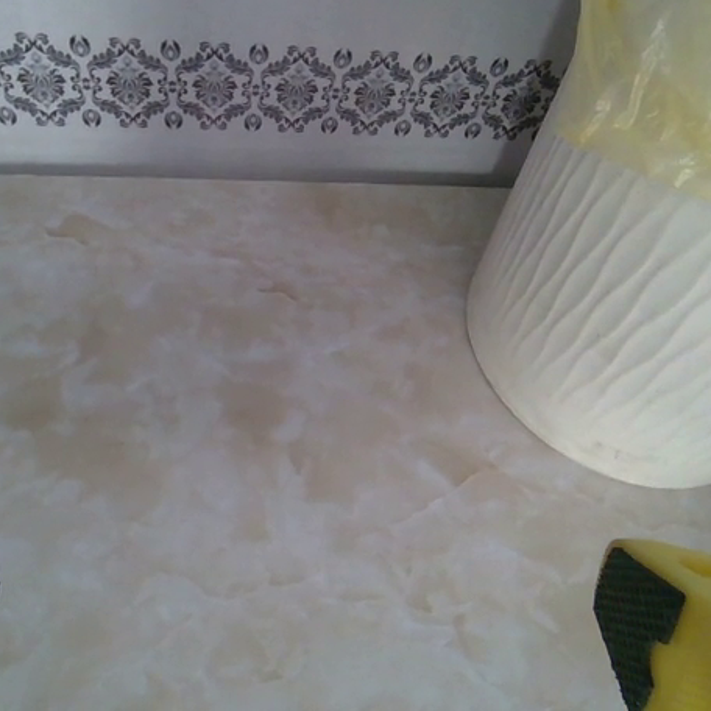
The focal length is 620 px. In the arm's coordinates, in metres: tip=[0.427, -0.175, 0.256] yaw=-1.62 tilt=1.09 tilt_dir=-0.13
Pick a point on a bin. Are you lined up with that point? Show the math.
Bin: at (650, 328)
Where the gripper would land if it went straight down: below the image
Offset right in the image ≈ 0.185 m
Offset up in the image ≈ 0.148 m
Image right, in the arm's axes = (cos(yaw), sin(yaw)) = (cos(-1.62), sin(-1.62)) = (-0.049, -0.999)
Image up, in the arm's axes = (-sin(yaw), cos(yaw)) = (0.999, -0.049)
Move = offset right × image right + offset up × image up = 0.185 × (-0.049, -0.999) + 0.148 × (0.999, -0.049) = (0.139, -0.192) m
Goal = tip + move = (0.427, -0.175) + (0.139, -0.192) = (0.566, -0.367) m
Length of the move = √(0.139² + (-0.192)²) = 0.237 m
Lined up (within 0.02 m)? 0.237 ≥ 0.02, so no
